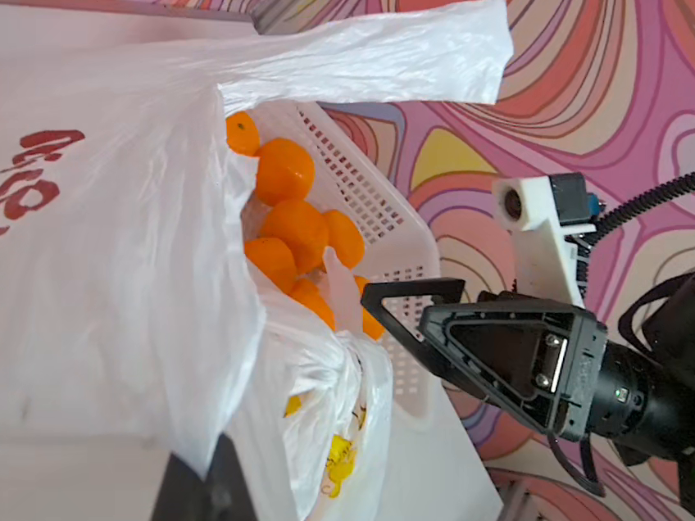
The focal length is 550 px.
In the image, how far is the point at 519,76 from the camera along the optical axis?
0.75 meters

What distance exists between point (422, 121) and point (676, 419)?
1.596 ft

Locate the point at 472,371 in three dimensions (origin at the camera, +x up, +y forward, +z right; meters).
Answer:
(-0.056, 0.361, 0.065)

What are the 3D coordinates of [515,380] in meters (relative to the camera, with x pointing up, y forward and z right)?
(-0.059, 0.363, 0.087)

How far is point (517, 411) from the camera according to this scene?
362 millimetres

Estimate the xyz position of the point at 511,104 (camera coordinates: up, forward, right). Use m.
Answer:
(0.191, 0.759, 0.197)

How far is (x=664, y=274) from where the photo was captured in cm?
73.7

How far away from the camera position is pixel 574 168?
748 millimetres

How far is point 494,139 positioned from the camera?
30.65 inches

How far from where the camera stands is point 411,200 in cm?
85.0

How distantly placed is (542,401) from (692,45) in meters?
0.49

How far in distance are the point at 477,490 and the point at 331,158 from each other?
41.7cm

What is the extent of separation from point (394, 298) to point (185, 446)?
34.8 centimetres

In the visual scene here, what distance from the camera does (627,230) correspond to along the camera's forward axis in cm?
74.1

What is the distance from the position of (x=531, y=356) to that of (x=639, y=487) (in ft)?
1.77

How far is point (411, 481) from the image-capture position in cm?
69.0

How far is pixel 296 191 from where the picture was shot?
62.2cm
